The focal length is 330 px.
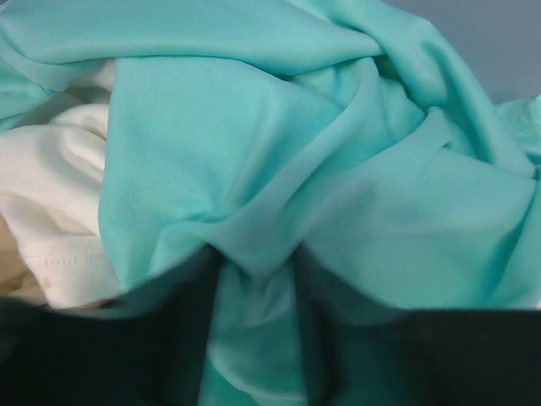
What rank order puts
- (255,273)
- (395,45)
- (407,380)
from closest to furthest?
(407,380) → (255,273) → (395,45)

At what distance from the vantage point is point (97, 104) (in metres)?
0.161

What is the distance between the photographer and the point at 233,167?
13.6 cm

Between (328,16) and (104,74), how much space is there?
4.64 inches

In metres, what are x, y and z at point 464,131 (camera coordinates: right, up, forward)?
(0.102, 0.038, 0.171)

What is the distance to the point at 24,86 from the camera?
15.5 cm

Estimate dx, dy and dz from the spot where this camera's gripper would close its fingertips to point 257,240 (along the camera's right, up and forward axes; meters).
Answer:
(0.001, 0.004, -0.026)

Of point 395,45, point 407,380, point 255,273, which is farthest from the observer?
point 395,45

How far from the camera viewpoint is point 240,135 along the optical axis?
0.458 ft

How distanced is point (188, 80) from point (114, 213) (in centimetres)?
6.5

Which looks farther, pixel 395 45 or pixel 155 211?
pixel 395 45

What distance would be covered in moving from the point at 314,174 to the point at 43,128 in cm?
13.1

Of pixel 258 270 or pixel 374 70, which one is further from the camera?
pixel 374 70

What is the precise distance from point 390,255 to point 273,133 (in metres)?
0.072

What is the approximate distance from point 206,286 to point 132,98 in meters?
0.089

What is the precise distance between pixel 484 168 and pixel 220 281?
13.3cm

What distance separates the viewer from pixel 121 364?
0.055 meters

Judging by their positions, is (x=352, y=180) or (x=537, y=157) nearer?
(x=352, y=180)

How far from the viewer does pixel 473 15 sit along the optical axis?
0.624 feet

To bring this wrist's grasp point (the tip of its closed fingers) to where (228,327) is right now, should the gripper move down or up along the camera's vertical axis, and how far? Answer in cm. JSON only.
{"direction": "down", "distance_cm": 2.8}

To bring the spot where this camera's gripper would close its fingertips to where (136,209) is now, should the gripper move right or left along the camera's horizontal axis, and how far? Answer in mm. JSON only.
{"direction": "left", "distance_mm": 46}

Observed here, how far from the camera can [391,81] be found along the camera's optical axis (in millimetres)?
178

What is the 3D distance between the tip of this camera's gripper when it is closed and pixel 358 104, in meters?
0.079

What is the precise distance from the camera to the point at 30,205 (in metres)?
0.146

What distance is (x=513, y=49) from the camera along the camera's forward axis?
0.192m

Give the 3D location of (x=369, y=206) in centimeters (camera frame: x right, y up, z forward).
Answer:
(4.3, -0.1, 14.0)

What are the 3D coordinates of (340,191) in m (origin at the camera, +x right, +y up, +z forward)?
(0.029, 0.006, 0.136)
